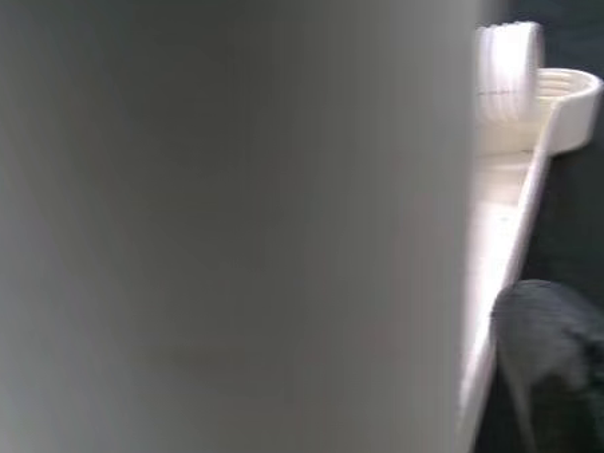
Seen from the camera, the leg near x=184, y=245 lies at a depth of 0.052 m.
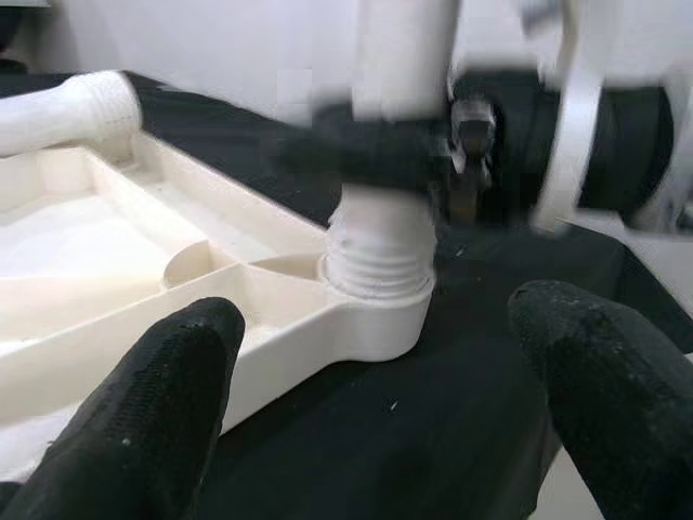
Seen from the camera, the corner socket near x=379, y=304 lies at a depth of 0.213 m.
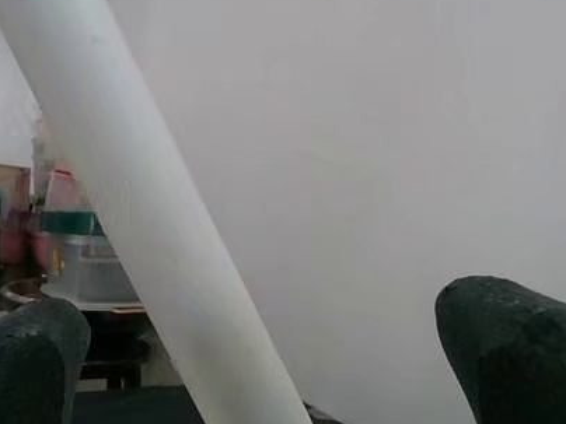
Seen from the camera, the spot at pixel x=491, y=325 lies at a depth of 0.087 m.
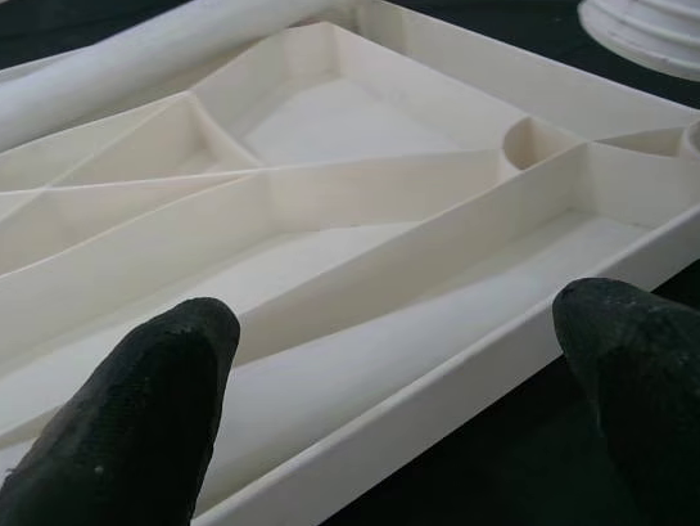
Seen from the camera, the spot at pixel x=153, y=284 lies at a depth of 0.195 m.
